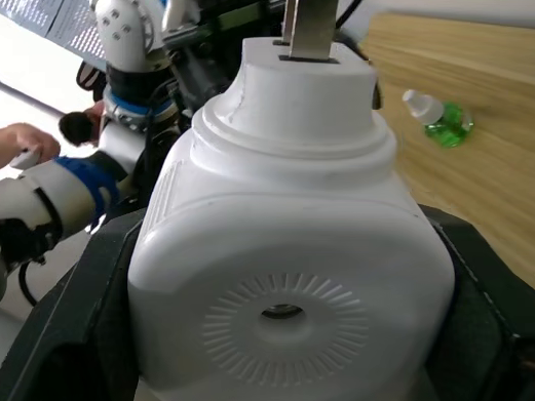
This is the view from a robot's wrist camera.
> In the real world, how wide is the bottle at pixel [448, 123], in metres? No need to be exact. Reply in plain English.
Measured across, the bottle at pixel [448, 123] comes to 0.04 m.
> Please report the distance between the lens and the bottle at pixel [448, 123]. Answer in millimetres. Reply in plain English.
From the viewpoint of this photo, the bottle at pixel [448, 123] is 451 mm away.
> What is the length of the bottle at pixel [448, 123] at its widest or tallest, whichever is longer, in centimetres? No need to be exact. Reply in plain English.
The real-world length of the bottle at pixel [448, 123] comes to approximately 9 cm.
